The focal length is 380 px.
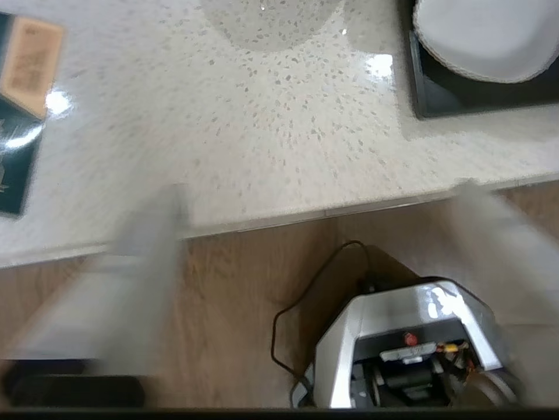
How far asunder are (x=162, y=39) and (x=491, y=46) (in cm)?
22.7

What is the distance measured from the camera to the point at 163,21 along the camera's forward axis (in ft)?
0.86

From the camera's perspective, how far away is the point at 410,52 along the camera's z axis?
0.26 metres

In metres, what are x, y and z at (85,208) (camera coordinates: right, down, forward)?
(-0.131, -0.001, 0.255)

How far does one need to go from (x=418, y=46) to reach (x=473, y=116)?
64 mm

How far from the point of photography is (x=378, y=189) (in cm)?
26.8

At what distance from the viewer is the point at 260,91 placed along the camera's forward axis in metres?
0.26

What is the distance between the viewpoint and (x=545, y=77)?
27.1cm

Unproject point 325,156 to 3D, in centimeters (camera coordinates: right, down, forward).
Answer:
(3.2, -3.7, 26.5)

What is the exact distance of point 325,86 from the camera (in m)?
0.27

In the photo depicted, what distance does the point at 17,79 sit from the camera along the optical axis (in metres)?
0.25

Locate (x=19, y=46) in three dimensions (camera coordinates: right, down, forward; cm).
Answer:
(-17.3, -10.9, 25.4)

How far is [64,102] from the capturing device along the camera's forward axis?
25.6cm

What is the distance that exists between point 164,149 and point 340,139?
122 millimetres

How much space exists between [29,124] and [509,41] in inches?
13.07

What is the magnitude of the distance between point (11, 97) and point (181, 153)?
117mm

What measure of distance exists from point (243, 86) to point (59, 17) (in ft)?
0.43

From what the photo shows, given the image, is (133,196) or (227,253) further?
(227,253)

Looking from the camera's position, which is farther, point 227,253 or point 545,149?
point 227,253

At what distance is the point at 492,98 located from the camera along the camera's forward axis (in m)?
0.27
